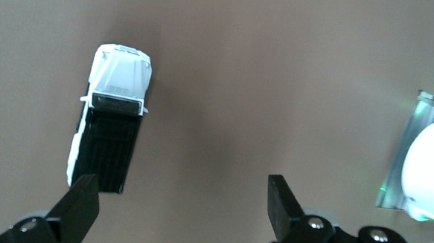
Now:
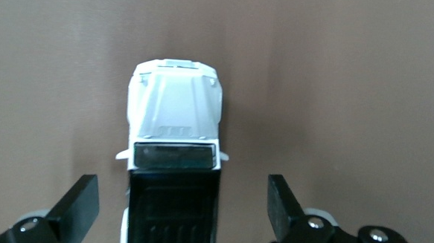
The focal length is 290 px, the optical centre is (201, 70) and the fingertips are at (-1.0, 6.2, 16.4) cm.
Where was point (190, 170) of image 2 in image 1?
[124, 113]
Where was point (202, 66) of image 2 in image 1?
[142, 54]
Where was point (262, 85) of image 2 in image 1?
[178, 72]
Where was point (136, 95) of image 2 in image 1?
[98, 64]
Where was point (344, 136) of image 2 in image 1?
[223, 112]
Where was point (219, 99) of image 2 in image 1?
[149, 76]
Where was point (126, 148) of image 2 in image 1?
[85, 95]
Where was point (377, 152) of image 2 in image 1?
[240, 126]
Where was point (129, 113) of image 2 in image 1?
[91, 74]
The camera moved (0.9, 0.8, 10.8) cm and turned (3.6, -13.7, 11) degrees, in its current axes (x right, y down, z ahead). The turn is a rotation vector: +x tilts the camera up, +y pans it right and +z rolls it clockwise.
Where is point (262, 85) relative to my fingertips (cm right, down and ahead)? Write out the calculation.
In image 1: (178, 72)
Lens distortion: small, but the point shifts too little to triangulate reliably
Depth ~ 19.1 cm
Right of the camera = (x - centre x) * depth / focal length = (262 - 201) * 19.1 / 290 = 4.0 cm
Down from the camera = (y - centre y) * depth / focal length = (85 - 70) * 19.1 / 290 = 1.0 cm
Offset = (right, down, depth) - fingertips = (4.0, 1.0, 19.1) - (-1.0, 6.2, 16.4) = (5.0, -5.2, 2.7) cm
If I closed now, would that point be between the fingertips? no
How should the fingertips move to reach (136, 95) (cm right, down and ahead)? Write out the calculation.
In image 1: (98, 64)
Lens distortion: small
Without the rotation = (98, 64) rotated by (-3.6, 13.7, -11) degrees = (173, 94)
Shift in x = 173 - 136 = 37 px
Pixels from centre = 173 - 201 = -28 px
Depth = (focal length * move right - pixels from centre * move ahead) / shift = (290 * 0.9 - (-28) * 10.8) / 37 = (261 - (-302.4)) / 37 = 563.4 / 37 = 15.2 cm
Right of the camera = (x - centre x) * depth / focal length = (136 - 201) * 15.2 / 290 = -3.4 cm
Down from the camera = (y - centre y) * depth / focal length = (95 - 70) * 15.2 / 290 = 1.3 cm
Offset = (right, down, depth) - fingertips = (-3.4, 1.3, 15.2) - (-1.0, 6.2, 16.4) = (-2.4, -4.9, -1.2) cm
If I closed now, would that point be between the fingertips? no
